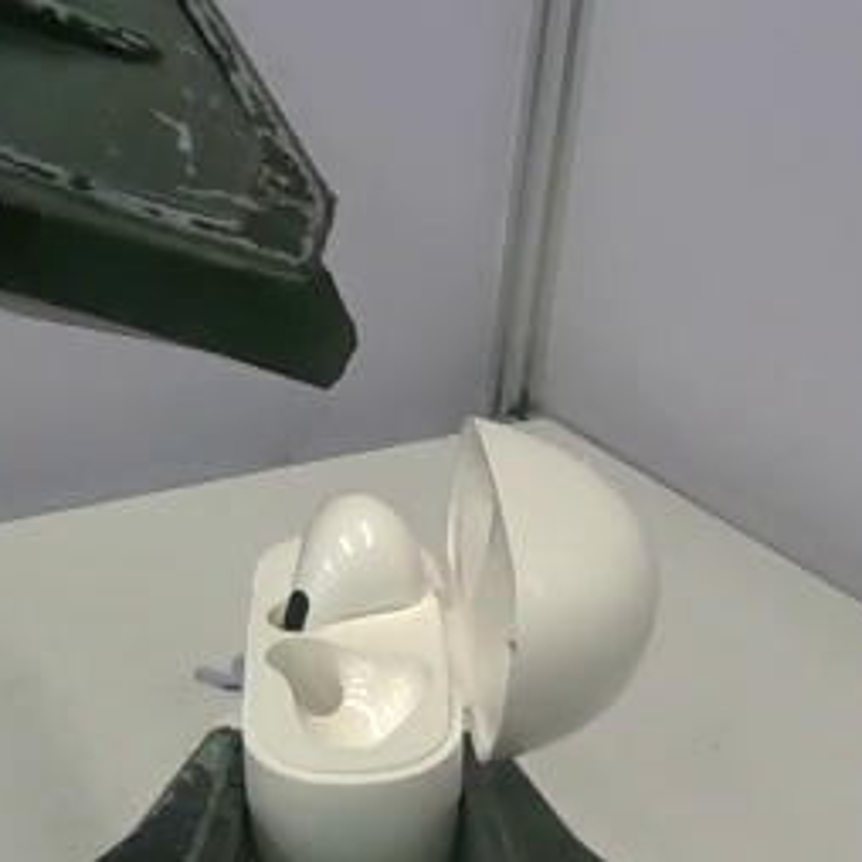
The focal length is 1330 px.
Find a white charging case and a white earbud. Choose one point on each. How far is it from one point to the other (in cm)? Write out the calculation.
White charging case: at (527, 629), depth ≈ 11.3 cm
White earbud: at (361, 565), depth ≈ 13.3 cm
Difference in the image plane ≈ 1.6 cm
Depth difference = 13.3 - 11.3 = 2.0 cm
Distance = sqrt(difference in the image plane^2 + depth difference^2) = sqrt(1.6^2 + 2.0^2) = 2.6 cm
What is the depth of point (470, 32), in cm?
85.9
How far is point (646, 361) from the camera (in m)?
0.892
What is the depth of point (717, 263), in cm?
81.7
